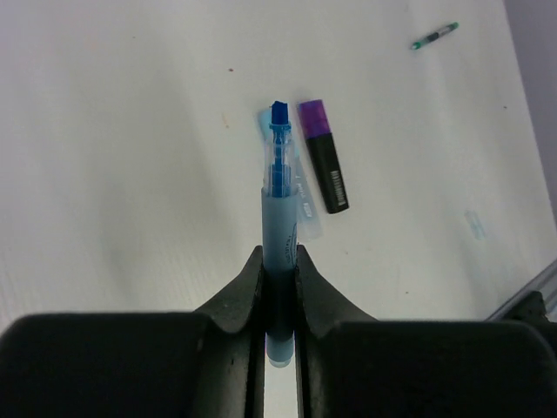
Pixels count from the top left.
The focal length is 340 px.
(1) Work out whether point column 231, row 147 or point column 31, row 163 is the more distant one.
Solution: point column 231, row 147
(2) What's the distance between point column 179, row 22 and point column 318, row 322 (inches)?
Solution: ~10.7 inches
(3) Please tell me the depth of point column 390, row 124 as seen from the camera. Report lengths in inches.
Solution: ~15.2 inches
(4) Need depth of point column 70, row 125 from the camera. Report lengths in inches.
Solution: ~8.6 inches
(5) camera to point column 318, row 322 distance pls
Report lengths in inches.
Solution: ~2.8 inches
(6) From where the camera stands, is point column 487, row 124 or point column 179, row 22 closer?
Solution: point column 179, row 22
